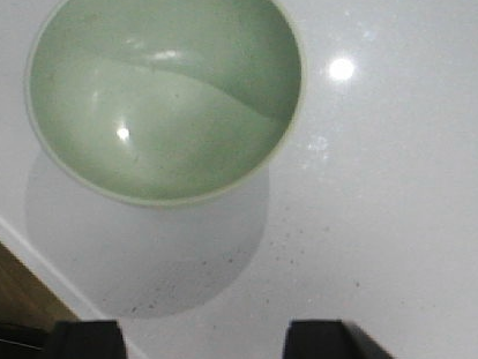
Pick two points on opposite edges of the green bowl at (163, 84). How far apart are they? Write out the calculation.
Real size ≈ 12.5 cm
Edge pixels: (38, 39), (289, 122)
Apparent size = √((289 - 38)² + (122 - 39)²) = 264 px
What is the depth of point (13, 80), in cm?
34.9
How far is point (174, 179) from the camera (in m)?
0.31
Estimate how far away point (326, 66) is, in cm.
33.6
